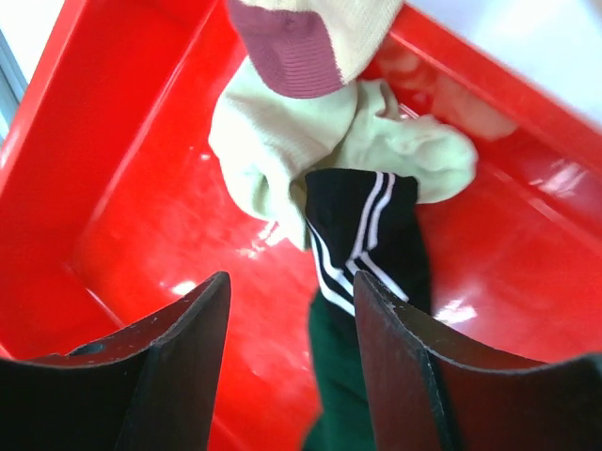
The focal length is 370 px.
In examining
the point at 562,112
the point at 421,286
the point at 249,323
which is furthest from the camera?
the point at 249,323

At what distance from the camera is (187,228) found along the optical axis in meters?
0.261

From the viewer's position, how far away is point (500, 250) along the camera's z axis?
0.202 metres

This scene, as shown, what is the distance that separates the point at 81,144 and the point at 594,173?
0.272 meters

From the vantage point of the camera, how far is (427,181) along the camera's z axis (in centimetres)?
19.9

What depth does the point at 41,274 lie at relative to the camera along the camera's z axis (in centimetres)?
27.8

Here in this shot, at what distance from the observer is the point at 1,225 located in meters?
0.235

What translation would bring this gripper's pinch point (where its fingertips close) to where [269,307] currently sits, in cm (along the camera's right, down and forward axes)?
(-1.7, 3.3, 9.9)

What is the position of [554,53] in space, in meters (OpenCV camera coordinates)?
(0.131, -0.091, 0.189)

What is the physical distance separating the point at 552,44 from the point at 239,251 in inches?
8.41

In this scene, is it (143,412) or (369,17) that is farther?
(369,17)

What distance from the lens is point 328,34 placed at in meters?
0.157

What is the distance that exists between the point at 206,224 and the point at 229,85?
93 mm

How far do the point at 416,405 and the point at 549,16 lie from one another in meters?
0.211

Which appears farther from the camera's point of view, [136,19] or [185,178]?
[185,178]

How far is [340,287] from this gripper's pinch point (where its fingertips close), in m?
0.047

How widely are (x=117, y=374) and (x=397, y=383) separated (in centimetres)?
6.5

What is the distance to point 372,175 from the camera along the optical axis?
0.601 ft

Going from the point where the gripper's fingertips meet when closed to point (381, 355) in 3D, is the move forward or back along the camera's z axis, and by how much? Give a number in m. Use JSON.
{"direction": "back", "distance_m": 0.045}

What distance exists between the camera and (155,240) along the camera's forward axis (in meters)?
0.270

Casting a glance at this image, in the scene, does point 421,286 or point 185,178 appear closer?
point 421,286

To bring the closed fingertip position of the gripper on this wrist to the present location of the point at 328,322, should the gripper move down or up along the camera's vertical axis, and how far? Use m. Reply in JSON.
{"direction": "down", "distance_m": 0.037}

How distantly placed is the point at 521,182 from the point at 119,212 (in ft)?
0.880

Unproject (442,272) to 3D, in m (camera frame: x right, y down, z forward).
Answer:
(0.082, 0.026, 0.212)

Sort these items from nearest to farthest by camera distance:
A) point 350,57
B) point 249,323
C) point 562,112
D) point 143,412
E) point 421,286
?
1. point 143,412
2. point 562,112
3. point 350,57
4. point 421,286
5. point 249,323

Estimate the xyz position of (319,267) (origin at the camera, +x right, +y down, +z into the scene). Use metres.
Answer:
(0.010, 0.020, 0.193)

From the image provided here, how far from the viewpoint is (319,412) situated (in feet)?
0.754
